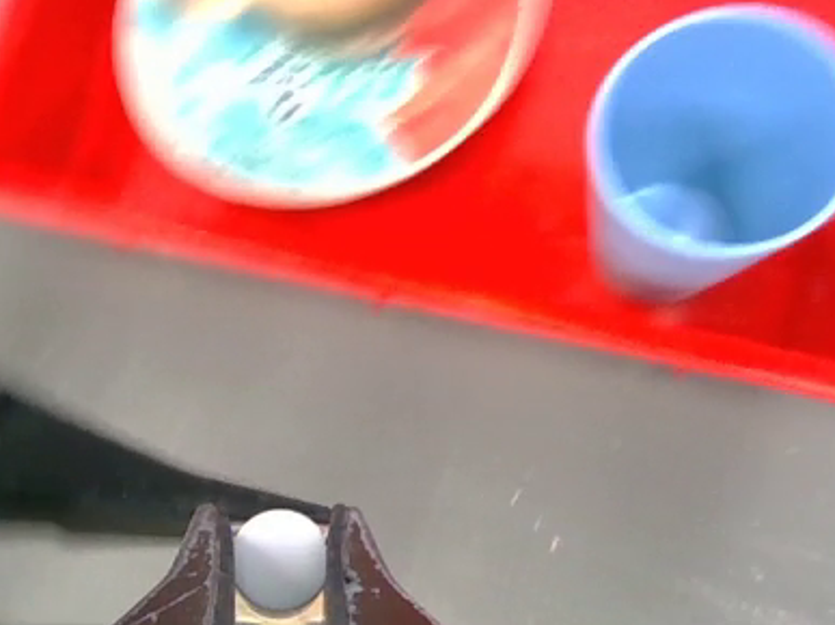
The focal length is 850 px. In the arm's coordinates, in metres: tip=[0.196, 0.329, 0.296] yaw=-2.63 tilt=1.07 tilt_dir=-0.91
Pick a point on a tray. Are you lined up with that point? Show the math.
Tray: pixel (475, 240)
Going straight down, the gripper lands at: (444, 552)
Error right in the image: about 0.020 m
Error up in the image: about 0.156 m
Image right, in the arm's axes = (cos(yaw), sin(yaw)) = (cos(-2.63), sin(-2.63)) = (-0.872, -0.490)
Image up, in the arm's axes = (-sin(yaw), cos(yaw)) = (0.490, -0.872)
Move = error right * image right + error up * image up = 0.020 * (-0.872, -0.490) + 0.156 * (0.490, -0.872) = (0.059, -0.146) m
Goal = tip + move = (0.196, 0.329) + (0.059, -0.146) = (0.255, 0.183) m
Length of the move = sqrt(0.059^2 + (-0.146)^2) = 0.157 m
Lined up (within 0.02 m)? 0.157 >= 0.02, so no
